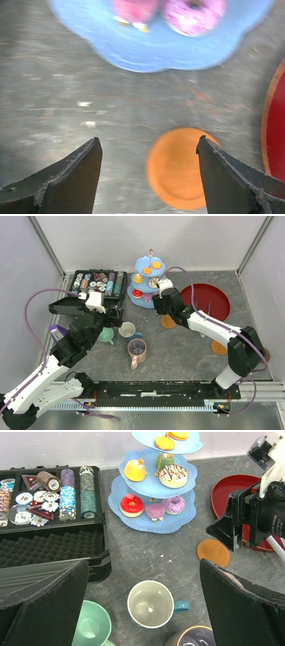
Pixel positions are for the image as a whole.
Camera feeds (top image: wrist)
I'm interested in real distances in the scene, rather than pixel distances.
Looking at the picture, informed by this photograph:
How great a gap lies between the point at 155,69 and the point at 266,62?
135mm

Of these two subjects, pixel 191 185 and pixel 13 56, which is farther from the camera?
pixel 13 56

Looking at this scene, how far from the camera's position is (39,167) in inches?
11.42

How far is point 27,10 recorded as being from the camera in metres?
0.316

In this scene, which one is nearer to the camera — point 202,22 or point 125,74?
point 202,22

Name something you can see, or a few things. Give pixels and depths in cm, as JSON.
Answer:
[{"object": "coaster", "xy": [174, 166], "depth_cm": 28.0}]

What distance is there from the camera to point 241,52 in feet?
0.989

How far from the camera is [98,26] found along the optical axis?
29.9 centimetres

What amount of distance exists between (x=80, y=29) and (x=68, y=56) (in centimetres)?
3.6

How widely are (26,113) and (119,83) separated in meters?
0.114

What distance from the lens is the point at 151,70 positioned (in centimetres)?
28.3

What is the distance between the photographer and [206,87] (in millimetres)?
297

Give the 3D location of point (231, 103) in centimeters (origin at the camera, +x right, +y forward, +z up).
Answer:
(10.4, 29.4, 0.4)

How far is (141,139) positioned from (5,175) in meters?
0.158

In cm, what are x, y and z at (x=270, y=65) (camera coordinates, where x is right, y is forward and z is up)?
(15.3, 29.8, 5.0)

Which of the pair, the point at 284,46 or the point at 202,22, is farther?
the point at 284,46

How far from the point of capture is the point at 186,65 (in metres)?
0.285

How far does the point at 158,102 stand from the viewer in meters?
0.296
